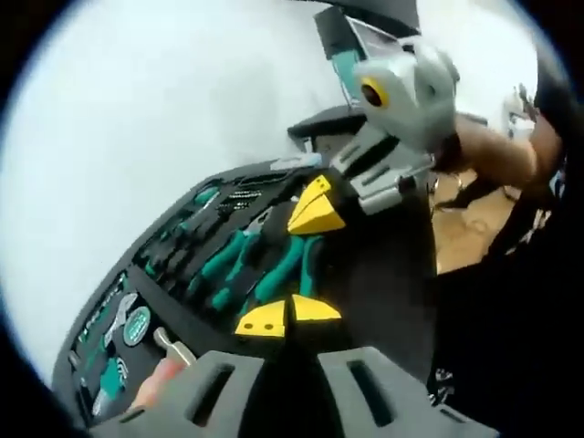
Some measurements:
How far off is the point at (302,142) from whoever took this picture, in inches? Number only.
51
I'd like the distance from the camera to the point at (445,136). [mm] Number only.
105
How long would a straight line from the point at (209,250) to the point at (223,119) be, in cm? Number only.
75
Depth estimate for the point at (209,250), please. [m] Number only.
0.22
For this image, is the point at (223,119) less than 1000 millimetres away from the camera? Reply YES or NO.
YES.
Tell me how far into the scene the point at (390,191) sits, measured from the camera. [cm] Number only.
13
